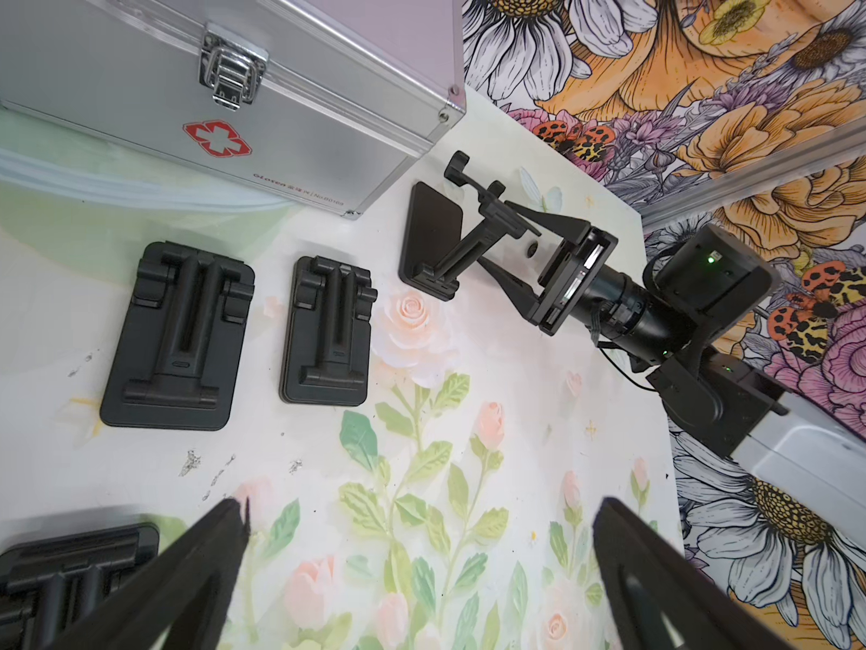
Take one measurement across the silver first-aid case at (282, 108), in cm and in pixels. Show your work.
True size ≈ 27.7 cm
Edges: (9, 108), (464, 108)
Apparent size = 464 - 9 = 455 px
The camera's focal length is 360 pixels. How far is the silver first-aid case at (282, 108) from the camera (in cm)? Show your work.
Depth = focal length × true size / apparent size = 360 × 27.7 / 455 = 21.9 cm
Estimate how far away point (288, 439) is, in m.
0.285
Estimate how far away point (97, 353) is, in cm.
22.9
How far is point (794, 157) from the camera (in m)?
0.625
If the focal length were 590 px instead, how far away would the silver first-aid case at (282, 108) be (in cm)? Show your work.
Depth = focal length × true size / apparent size = 590 × 27.7 / 455 = 35.9 cm
